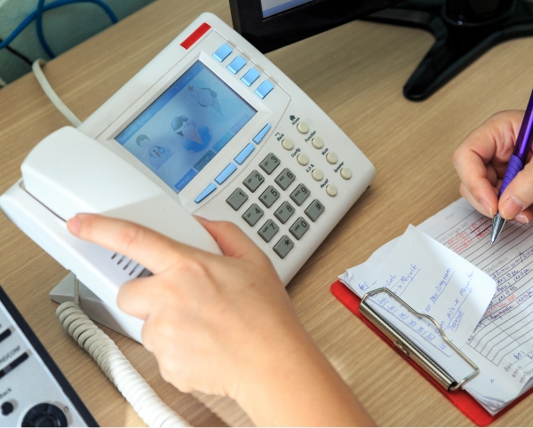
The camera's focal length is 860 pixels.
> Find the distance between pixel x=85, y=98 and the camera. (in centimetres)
About 93.0 cm from the camera.
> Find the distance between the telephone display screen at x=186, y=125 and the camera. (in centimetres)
About 75.0 cm from the camera.
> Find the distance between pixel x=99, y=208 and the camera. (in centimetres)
About 63.3 cm from the camera.
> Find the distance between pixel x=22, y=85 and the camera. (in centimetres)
About 95.6 cm from the camera.
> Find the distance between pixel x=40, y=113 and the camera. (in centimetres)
About 92.5 cm from the camera.
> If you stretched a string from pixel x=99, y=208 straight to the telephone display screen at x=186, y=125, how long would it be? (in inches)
Roughly 5.8 in.
